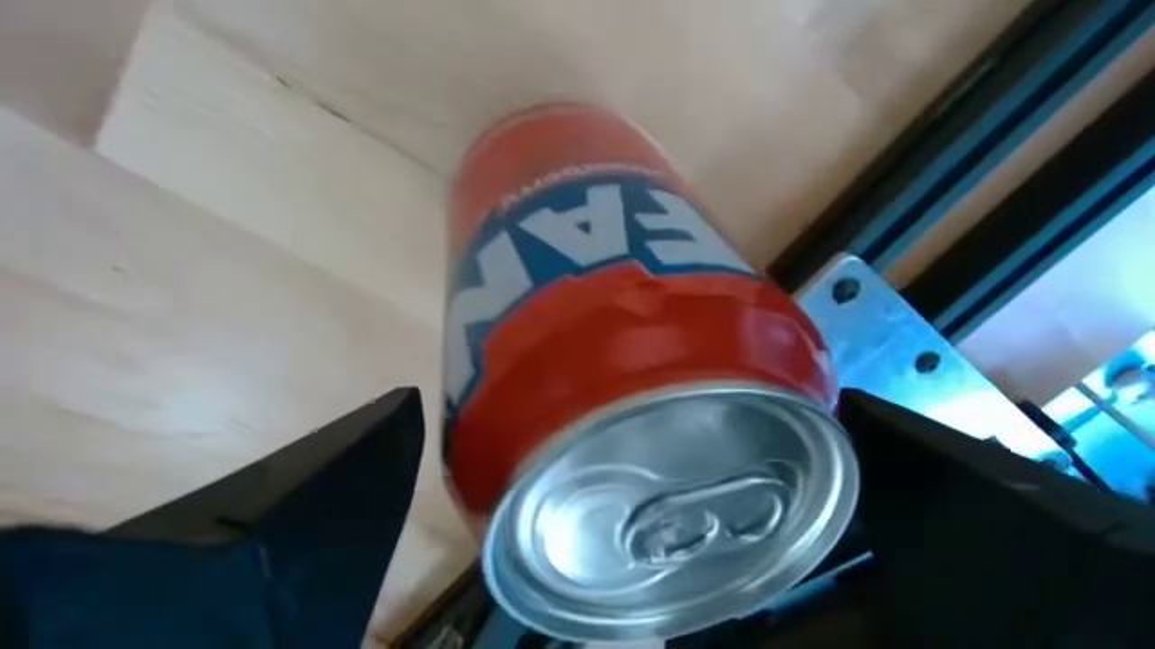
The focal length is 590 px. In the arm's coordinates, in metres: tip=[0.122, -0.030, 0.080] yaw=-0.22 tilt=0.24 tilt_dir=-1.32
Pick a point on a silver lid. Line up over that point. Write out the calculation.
Silver lid: at (675, 511)
Where the gripper would land: (635, 426)
Gap right in the picture ≈ 0.001 m
Gap up in the picture ≈ 0.003 m
Picture right, in the arm's axes = (cos(yaw), sin(yaw)) = (cos(-0.22), sin(-0.22)) = (0.976, -0.218)
Picture up, in the arm's axes = (-sin(yaw), cos(yaw)) = (0.218, 0.976)
Move = gap right · picture right + gap up · picture up = 0.001 · (0.976, -0.218) + 0.003 · (0.218, 0.976) = (0.002, 0.003) m
Target = tip + move = (0.122, -0.030) + (0.002, 0.003) = (0.124, -0.027) m
Length of the move = √(0.002² + 0.003²) = 0.004 m
Lined up before the move (within 0.02 m)? 0.004 < 0.02, so yes
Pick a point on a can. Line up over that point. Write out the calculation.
Can: at (652, 467)
Where the gripper would land: (635, 426)
Gap right in the picture ≈ -0.003 m
Gap up in the picture ≈ 0.012 m (as if seen from straight overhead; perspective puts the point's pixel below the landing spot)
Picture right, in the arm's axes = (cos(yaw), sin(yaw)) = (cos(-0.22), sin(-0.22)) = (0.976, -0.218)
Picture up, in the arm's axes = (-sin(yaw), cos(yaw)) = (0.218, 0.976)
Move = gap right · picture right + gap up · picture up = -0.003 · (0.976, -0.218) + 0.012 · (0.218, 0.976) = (0.000, 0.012) m
Target = tip + move = (0.122, -0.030) + (0.000, 0.012) = (0.122, -0.018) m
Length of the move = √(0.000² + 0.012²) = 0.012 m
Lined up before the move (within 0.02 m)? 0.012 < 0.02, so yes
